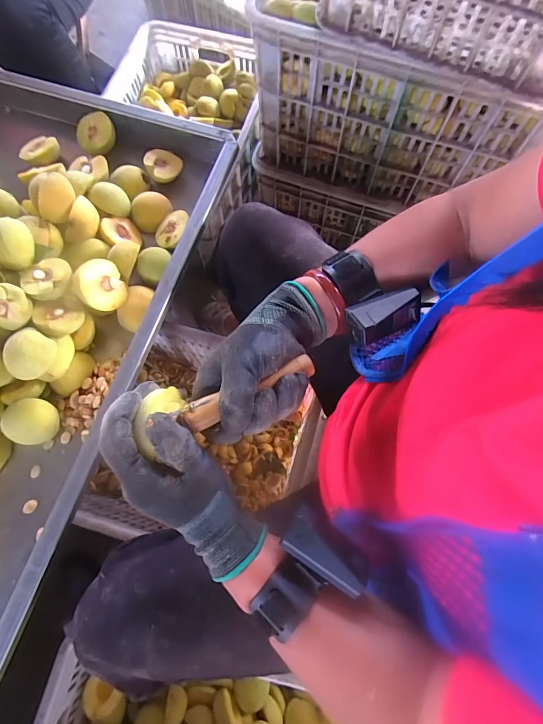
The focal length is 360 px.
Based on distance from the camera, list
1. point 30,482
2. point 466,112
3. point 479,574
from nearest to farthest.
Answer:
1. point 479,574
2. point 30,482
3. point 466,112

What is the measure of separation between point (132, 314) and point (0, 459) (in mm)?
249

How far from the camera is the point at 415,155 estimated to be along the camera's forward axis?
0.62 meters

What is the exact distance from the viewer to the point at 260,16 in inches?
20.57

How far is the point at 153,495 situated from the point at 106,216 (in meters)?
0.45

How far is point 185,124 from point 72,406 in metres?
0.47

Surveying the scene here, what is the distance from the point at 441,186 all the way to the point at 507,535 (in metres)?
0.66

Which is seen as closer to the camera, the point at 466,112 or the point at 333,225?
the point at 466,112

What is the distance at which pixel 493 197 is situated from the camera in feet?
0.92

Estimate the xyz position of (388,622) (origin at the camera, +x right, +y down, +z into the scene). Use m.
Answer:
(0.088, 0.196, 0.270)

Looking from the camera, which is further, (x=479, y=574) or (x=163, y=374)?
(x=163, y=374)

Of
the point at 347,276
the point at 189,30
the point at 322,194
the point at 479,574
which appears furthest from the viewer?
the point at 189,30

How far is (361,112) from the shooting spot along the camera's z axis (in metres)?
0.59

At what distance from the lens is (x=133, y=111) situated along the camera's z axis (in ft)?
1.92

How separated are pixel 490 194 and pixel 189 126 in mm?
493

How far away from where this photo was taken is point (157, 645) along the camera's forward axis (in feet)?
1.06

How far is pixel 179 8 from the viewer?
40.74 inches

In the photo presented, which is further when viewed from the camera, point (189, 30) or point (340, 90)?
point (189, 30)

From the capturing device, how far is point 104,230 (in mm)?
528

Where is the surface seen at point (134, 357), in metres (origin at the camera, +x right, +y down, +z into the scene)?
(-0.174, -0.006, 0.455)

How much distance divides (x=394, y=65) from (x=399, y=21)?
46 millimetres

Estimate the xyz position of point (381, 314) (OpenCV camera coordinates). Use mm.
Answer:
(91, -40, 299)

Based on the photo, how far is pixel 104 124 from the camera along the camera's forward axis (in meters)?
0.60
